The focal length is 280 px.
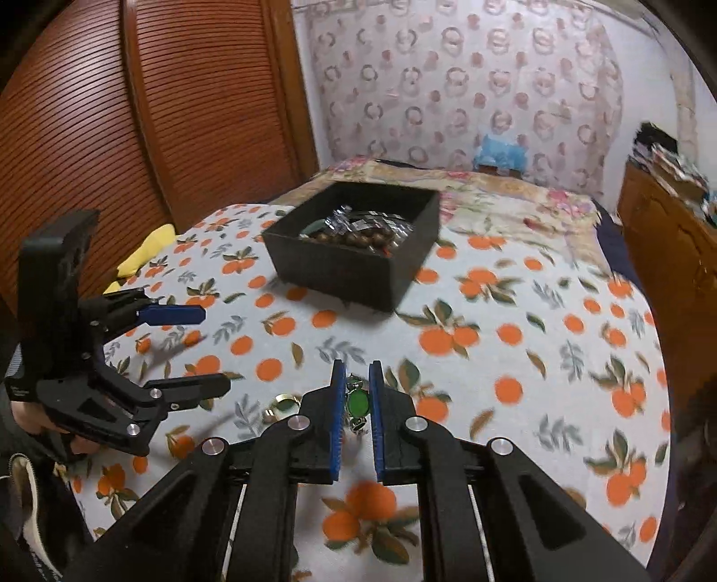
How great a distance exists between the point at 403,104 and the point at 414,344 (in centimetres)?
206.9

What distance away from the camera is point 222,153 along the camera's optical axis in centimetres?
88.6

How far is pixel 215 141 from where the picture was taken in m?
0.837

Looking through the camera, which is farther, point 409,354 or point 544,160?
point 544,160

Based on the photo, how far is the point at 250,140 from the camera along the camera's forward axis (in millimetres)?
988

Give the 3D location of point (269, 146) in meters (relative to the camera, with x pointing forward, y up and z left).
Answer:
(1.099, 0.728, 0.408)

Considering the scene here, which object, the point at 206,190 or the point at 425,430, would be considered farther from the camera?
the point at 206,190

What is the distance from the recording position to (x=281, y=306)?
0.243m

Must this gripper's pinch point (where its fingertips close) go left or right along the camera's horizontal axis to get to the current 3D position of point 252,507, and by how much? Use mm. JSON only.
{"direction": "left", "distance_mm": 25}

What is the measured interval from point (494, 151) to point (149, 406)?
208.1 centimetres

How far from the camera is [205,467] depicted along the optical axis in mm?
57

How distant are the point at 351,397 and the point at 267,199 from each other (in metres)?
1.220

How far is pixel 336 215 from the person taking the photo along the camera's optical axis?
0.279m

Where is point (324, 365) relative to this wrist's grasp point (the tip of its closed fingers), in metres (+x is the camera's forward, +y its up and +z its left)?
(0.063, -0.009, 0.025)

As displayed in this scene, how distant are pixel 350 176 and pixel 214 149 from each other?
26.17 inches

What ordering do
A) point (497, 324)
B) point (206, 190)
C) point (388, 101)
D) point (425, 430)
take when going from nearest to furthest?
point (425, 430), point (497, 324), point (206, 190), point (388, 101)

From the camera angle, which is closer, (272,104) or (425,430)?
(425,430)

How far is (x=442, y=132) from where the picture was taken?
5.418 feet

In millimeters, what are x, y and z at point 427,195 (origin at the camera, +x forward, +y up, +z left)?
(260, 108, -72)

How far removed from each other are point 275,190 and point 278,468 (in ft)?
4.433

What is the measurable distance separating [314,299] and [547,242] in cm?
84.8

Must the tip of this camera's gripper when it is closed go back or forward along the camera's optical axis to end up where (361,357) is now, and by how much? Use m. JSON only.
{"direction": "forward", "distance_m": 0.065}

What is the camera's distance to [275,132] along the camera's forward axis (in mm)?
1097

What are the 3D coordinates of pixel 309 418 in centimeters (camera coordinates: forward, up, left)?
(8.2, -3.7, 1.5)

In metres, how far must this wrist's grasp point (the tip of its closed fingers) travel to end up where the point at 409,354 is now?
0.071

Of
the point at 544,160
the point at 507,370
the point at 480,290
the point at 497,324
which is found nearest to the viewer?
the point at 507,370

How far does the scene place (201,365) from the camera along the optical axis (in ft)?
0.673
